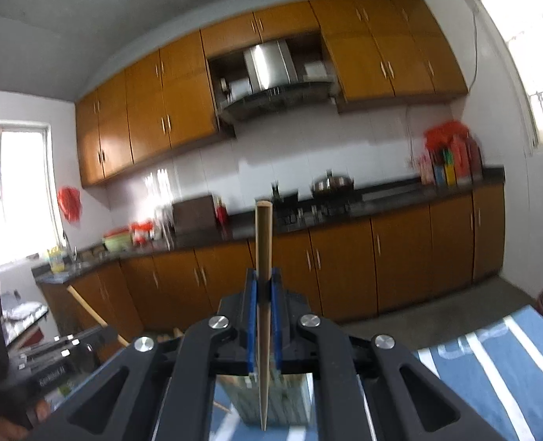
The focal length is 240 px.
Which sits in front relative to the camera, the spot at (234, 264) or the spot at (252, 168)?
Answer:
The spot at (234, 264).
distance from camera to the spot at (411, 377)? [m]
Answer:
0.05 metres.
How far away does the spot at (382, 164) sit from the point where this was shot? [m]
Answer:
1.80 metres.
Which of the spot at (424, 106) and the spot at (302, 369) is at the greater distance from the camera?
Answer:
The spot at (424, 106).
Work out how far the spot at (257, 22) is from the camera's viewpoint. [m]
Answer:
1.39 metres.
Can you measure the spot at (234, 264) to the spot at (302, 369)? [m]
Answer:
1.49 metres.
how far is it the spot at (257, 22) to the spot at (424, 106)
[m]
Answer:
1.57 metres.
